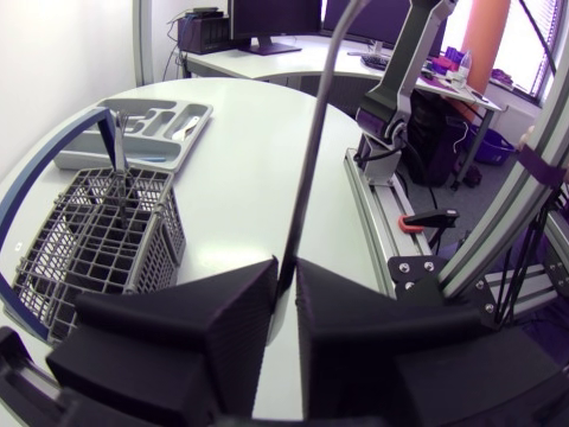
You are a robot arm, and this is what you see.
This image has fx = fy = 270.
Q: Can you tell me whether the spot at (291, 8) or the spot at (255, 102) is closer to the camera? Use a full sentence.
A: Looking at the spot at (291, 8) and the spot at (255, 102), what sits nearer the lens is the spot at (255, 102).
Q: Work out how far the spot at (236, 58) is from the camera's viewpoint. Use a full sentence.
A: By my estimate, the spot at (236, 58) is 114.8 cm from the camera.
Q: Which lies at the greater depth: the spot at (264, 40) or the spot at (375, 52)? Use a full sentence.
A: Between the spot at (264, 40) and the spot at (375, 52), the one lying at greater depth is the spot at (375, 52).
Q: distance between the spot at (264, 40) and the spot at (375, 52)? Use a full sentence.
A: In the real scene, the spot at (264, 40) and the spot at (375, 52) are separated by 85.2 cm, point to point.
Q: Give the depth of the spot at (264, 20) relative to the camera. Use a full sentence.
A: The spot at (264, 20) lies at roughly 109.9 cm from the camera.
